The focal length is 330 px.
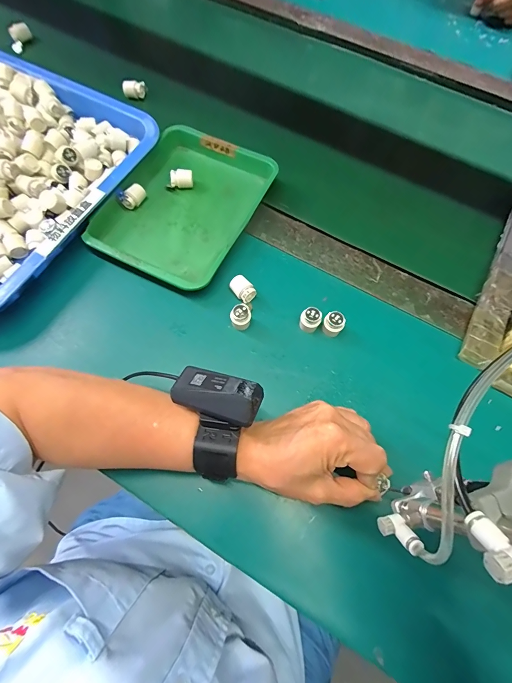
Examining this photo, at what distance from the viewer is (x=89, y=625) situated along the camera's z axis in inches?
7.76

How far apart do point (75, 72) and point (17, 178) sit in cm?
43.6

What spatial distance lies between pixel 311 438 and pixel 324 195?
407 mm

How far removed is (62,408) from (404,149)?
2.695 feet

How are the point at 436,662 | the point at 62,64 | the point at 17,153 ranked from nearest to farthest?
1. the point at 436,662
2. the point at 17,153
3. the point at 62,64

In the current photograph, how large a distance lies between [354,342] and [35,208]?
0.392 m

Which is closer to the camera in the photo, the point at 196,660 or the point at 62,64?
the point at 196,660

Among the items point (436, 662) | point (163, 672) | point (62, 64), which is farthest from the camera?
point (62, 64)

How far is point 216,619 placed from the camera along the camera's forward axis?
0.902ft

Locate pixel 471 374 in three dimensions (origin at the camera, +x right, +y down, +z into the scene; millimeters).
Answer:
(227, 34, 345)

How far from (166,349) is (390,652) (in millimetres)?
326

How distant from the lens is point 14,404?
0.779 feet

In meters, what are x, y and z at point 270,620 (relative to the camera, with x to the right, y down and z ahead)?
(0.017, 0.322, 0.378)

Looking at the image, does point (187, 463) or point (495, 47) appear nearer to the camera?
point (187, 463)

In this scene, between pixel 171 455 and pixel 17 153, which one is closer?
pixel 171 455

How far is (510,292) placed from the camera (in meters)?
0.366

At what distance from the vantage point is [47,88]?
432 mm

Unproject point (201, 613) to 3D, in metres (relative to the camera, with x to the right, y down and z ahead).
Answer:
(-0.044, 0.221, 0.265)

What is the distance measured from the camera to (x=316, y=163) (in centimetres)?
48.9

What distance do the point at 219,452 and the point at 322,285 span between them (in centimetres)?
22.6

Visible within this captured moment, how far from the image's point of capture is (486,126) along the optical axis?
556 millimetres

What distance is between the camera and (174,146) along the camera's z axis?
0.442 metres

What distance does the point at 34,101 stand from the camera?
443 millimetres
